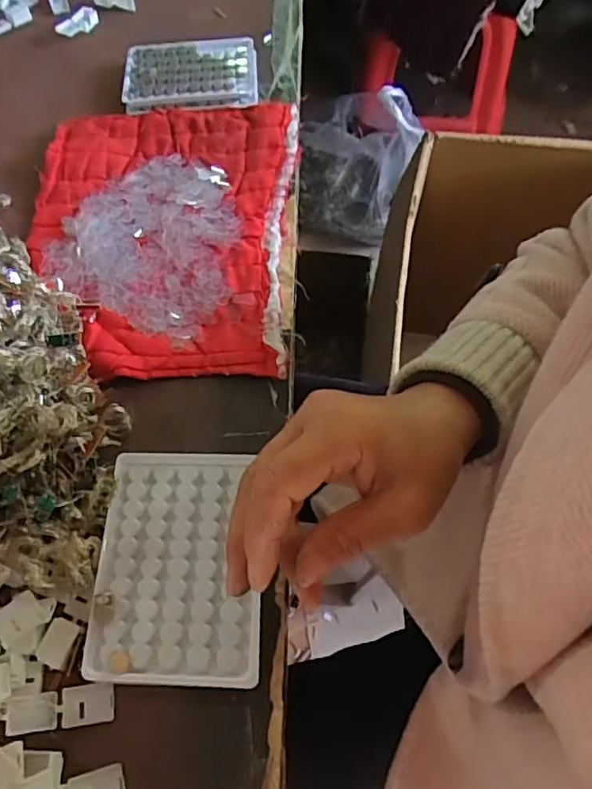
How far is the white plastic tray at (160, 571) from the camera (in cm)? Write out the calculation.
Edges: (170, 453), (172, 686)
True size ≈ 13.9 cm
Size in pixels = √((172 - 170)² + (686 - 453)²) = 233 px
Focal length ≈ 570 px
Depth = focal length · true size / size in pixels = 570 · 13.9 / 233 = 34.0 cm
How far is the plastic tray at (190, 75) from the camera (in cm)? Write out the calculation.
Edges: (123, 79), (257, 72)
True size ≈ 13.5 cm
Size in pixels = √((257 - 123)² + (79 - 72)²) = 134 px
Depth = focal length · true size / size in pixels = 570 · 13.5 / 134 = 57.4 cm
